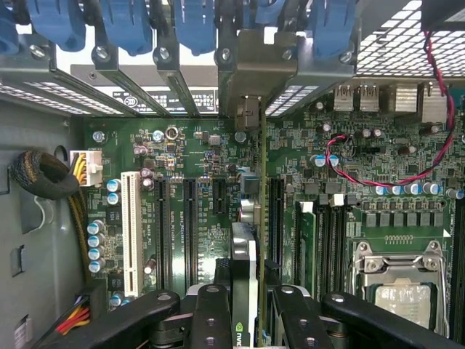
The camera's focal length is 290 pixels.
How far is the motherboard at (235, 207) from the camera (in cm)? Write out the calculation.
Real size ≈ 27.5 cm
Edges: (87, 195), (454, 227)
Size in pixels = √((454 − 87)² + (227 − 195)²) = 368 px
Depth = focal length × real size / size in pixels = 290 × 27.5 / 368 = 21.7 cm
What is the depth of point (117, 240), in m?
0.205
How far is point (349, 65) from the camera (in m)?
0.097
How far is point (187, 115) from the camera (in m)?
0.196
